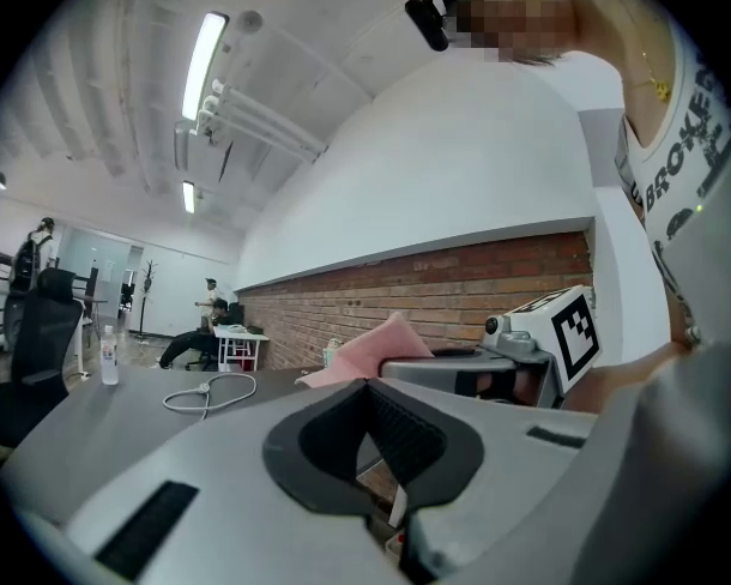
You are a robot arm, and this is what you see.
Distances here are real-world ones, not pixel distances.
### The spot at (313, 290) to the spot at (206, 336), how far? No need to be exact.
226cm.

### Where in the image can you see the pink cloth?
(379, 342)

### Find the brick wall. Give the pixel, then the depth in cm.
(457, 290), 73cm

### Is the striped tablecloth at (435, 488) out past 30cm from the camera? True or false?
Can't see any striped tablecloth.

